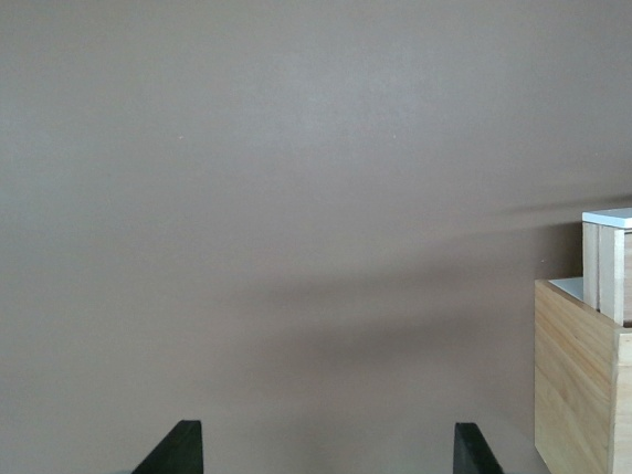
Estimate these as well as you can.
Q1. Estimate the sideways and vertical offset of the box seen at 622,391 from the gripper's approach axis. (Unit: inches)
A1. Right 9.9 in, then down 2.7 in.

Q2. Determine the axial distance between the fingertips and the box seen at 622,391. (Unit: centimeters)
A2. 21.8 cm.

